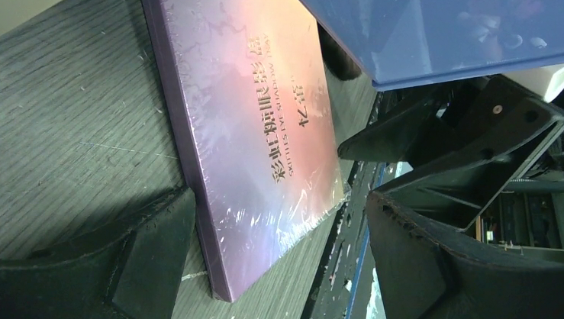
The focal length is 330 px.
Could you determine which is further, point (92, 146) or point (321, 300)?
point (321, 300)

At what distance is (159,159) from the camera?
0.141 meters

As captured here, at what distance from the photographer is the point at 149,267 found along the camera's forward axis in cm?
9.9

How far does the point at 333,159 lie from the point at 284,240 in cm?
8.9

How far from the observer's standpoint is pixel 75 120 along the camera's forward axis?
4.43 inches

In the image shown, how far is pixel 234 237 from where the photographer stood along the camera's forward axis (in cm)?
16.1

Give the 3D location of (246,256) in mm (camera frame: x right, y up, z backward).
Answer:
(-18, -49, -168)

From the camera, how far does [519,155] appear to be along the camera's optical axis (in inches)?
8.17

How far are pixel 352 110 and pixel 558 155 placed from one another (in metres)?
0.175

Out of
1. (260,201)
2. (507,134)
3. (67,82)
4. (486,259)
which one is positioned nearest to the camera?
(486,259)

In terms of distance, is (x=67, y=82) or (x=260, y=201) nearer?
(x=67, y=82)

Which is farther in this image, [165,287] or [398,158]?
[398,158]

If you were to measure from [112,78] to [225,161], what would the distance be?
6.0 centimetres

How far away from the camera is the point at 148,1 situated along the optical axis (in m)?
0.135

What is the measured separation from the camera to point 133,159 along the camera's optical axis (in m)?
0.131

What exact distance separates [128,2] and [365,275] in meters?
0.316

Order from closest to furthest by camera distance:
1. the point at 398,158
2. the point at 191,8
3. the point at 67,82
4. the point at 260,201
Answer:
the point at 67,82 → the point at 191,8 → the point at 260,201 → the point at 398,158

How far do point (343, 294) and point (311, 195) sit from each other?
0.124 meters

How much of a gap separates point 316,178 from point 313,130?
0.034 metres

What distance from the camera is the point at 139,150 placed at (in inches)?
5.22

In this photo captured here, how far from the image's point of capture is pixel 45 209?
0.104 metres

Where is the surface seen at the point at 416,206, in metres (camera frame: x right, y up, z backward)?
(0.097, -0.034, -0.237)

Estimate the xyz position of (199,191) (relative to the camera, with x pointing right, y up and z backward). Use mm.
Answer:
(-37, -15, -148)
